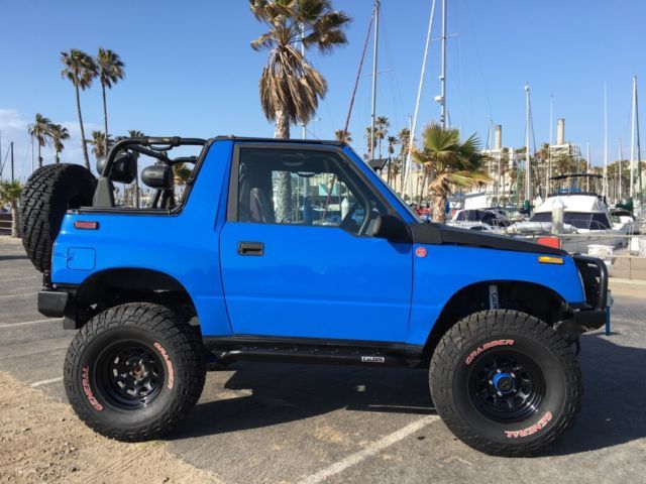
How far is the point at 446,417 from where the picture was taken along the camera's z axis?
336 centimetres

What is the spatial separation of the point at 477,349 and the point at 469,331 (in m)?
0.13

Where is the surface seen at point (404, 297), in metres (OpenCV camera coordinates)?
(0.55, 0.38, 3.36)

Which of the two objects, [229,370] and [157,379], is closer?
[157,379]

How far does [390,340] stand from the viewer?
344 cm

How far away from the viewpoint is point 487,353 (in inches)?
133

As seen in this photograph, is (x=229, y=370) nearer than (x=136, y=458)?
No

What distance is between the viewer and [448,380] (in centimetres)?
334

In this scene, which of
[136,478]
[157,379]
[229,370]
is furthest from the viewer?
[229,370]

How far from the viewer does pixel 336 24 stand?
45.0 ft

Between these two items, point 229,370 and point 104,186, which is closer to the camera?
point 104,186

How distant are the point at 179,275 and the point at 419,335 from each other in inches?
67.2

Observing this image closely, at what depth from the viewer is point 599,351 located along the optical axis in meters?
6.02

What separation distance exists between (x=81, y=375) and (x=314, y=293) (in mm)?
1739

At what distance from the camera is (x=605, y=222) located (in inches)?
746

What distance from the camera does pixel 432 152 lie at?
12.3 metres

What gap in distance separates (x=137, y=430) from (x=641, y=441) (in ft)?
11.8

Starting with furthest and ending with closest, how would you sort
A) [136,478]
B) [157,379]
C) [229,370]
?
[229,370], [157,379], [136,478]

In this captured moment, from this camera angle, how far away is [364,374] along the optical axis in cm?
509

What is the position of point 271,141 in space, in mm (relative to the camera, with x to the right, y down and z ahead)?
(-381, -736, 3645)

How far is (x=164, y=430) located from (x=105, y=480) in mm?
538

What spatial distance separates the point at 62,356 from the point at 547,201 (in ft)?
61.8

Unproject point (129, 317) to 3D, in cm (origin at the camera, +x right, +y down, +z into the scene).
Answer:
(-136, 53, 350)
